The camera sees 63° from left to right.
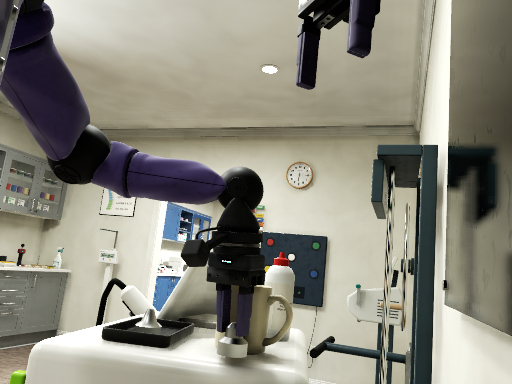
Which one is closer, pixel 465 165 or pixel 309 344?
pixel 465 165

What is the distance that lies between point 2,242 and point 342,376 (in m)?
4.220

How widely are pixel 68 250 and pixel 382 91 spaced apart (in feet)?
14.078

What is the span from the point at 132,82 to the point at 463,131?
3.732 m

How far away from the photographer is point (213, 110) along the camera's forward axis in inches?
176.11

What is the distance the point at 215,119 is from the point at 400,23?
8.284 ft

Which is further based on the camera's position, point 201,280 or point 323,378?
point 323,378

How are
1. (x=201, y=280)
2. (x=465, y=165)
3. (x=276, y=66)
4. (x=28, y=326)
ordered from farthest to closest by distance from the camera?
(x=28, y=326) > (x=276, y=66) > (x=201, y=280) > (x=465, y=165)

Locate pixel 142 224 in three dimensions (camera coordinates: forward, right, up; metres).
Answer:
(5.150, -1.398, -0.400)

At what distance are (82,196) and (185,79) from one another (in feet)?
8.676

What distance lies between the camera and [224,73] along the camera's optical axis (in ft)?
11.757

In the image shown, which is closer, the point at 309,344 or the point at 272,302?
the point at 272,302

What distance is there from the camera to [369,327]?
4076 millimetres

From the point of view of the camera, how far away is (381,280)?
13.546 feet

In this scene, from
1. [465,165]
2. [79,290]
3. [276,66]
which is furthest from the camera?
[79,290]

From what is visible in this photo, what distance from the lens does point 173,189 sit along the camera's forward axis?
21.67 inches

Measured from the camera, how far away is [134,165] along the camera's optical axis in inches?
21.73

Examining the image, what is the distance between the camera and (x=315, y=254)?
14.257 feet

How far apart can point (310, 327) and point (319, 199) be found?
1327 millimetres

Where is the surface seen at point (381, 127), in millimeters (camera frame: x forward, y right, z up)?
(4388, 1317, 677)

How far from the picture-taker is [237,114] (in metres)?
4.515

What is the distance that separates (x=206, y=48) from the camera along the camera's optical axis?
3.199 metres

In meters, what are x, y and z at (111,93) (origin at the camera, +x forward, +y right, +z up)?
(4.304, -1.487, 1.014)
